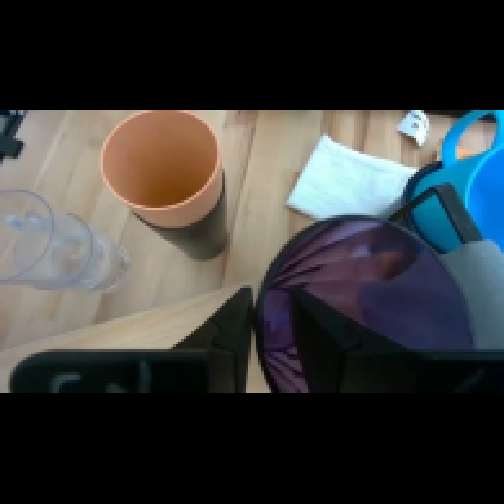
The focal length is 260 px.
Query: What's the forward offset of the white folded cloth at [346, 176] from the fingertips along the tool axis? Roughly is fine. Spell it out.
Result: two hundred fifty-eight millimetres
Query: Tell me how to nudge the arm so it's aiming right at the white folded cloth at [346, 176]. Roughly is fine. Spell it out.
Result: one hundred eighteen millimetres right and thirty-three millimetres up
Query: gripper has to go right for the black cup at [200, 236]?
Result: nope
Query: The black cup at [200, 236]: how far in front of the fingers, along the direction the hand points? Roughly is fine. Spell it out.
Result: one hundred sixteen millimetres
